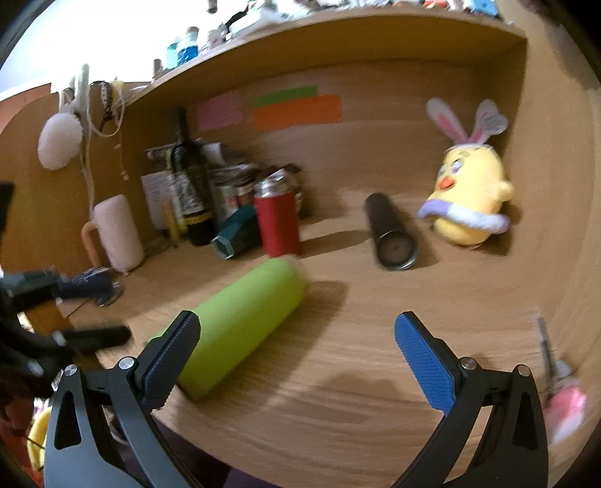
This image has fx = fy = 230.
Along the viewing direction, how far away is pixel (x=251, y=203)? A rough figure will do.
It's 50 centimeters away.
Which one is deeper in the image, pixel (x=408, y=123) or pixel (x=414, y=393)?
My answer is pixel (x=408, y=123).
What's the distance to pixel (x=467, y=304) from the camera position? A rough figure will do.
Somewhere near 22 centimeters.
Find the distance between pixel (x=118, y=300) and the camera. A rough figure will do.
Estimated at 31 centimeters.
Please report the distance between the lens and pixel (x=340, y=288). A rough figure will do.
Looks like 29 centimeters.
